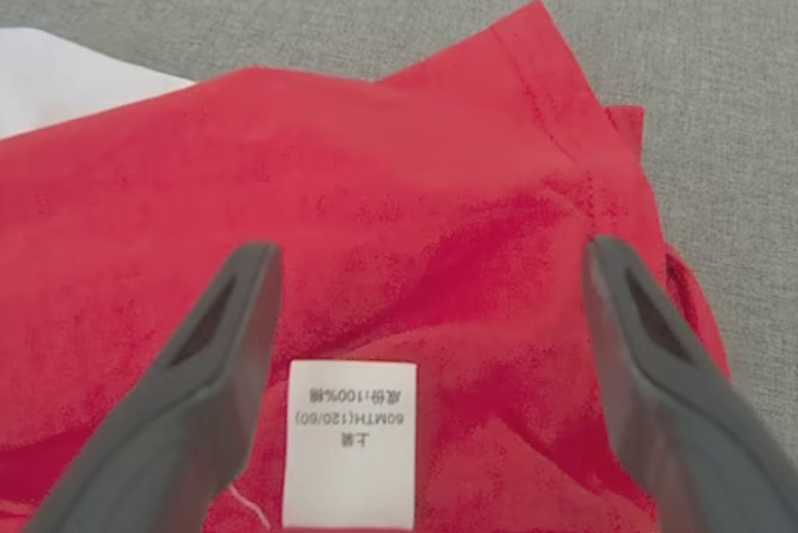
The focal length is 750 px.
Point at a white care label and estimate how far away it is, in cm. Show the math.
Position in the image: (350, 435)
Endpoints: (347, 528), (351, 360)
Size in the image = √((351 - 347)² + (528 - 360)²) = 168 px
Actual size ≈ 3.3 cm
Depth = focal length · actual size / size in the image = 750 · 3.3 / 168 = 14.7 cm
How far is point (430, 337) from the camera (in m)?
0.158
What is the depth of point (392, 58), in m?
0.246
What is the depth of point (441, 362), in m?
0.156
